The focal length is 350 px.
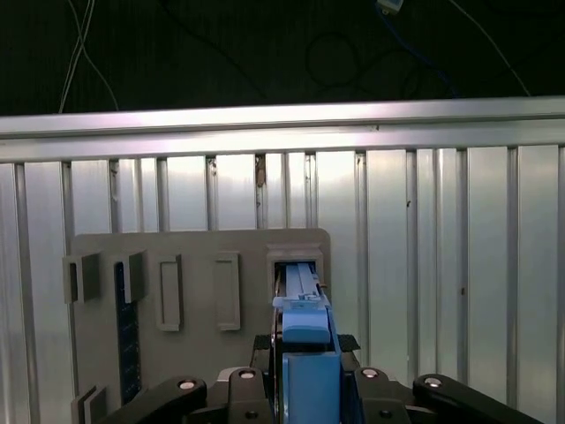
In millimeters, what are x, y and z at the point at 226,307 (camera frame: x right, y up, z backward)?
(-42, -71, -270)

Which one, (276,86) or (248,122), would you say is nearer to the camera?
(248,122)

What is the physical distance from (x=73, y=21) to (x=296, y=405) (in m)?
1.38

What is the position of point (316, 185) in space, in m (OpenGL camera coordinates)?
(0.029, 0.024, -0.282)

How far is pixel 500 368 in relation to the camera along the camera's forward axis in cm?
28.1

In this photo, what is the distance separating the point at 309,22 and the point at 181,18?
1.320 ft

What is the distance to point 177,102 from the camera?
110.7 cm

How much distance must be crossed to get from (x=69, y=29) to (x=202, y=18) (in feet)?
1.43

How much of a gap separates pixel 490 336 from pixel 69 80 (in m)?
1.31

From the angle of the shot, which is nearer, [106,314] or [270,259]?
[270,259]

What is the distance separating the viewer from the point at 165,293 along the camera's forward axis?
27.1 cm

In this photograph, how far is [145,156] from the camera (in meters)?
0.28

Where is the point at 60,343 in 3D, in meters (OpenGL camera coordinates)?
(-0.185, -0.107, -0.292)

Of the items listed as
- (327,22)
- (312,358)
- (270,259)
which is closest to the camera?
(312,358)

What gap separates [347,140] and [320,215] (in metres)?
0.06

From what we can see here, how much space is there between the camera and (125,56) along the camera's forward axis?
3.633 feet

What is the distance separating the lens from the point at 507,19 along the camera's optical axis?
1055 mm

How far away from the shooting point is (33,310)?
29.1cm

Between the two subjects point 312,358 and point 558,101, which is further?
point 558,101

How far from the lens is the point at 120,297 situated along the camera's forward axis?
0.26 m

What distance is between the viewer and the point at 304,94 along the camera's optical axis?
1092mm

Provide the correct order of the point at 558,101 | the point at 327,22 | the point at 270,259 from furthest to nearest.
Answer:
the point at 327,22 > the point at 558,101 > the point at 270,259

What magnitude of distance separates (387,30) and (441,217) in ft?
3.27
